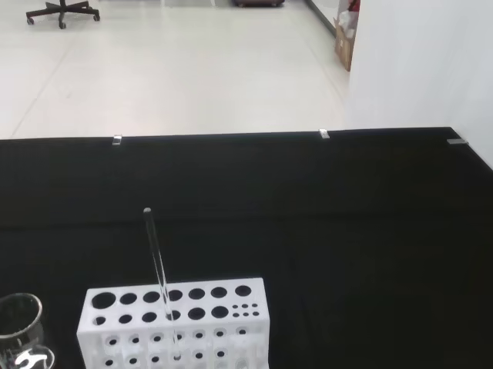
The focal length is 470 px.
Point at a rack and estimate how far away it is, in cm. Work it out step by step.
Location: (175, 324)
Edges: (78, 323), (269, 323)
Apparent size = 269 - 78 = 191 px
Physical size ≈ 22.8 cm
Depth = focal length · physical size / apparent size = 470 · 22.8 / 191 = 56.1 cm
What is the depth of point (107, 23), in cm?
396.4
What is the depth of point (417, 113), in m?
1.39
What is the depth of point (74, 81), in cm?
293.6
